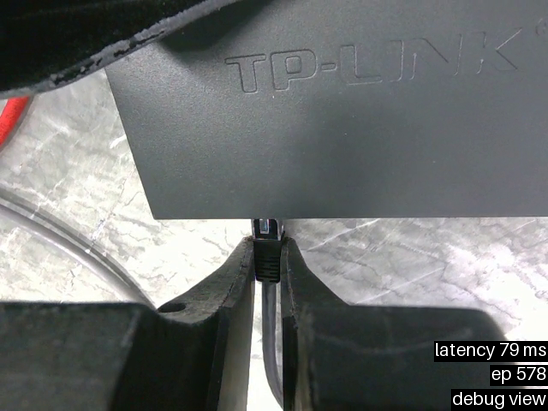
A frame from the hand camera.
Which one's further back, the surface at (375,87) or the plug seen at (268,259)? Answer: The plug seen at (268,259).
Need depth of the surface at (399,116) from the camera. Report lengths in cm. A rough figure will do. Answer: Approximately 10 centimetres.
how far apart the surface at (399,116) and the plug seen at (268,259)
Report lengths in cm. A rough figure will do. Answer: Approximately 8 centimetres.
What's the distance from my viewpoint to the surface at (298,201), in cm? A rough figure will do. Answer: Approximately 12 centimetres.
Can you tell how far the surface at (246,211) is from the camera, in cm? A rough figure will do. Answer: Approximately 12 centimetres.
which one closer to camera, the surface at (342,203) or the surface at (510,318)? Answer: The surface at (342,203).
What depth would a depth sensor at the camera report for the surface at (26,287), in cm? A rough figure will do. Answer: Approximately 19 centimetres.
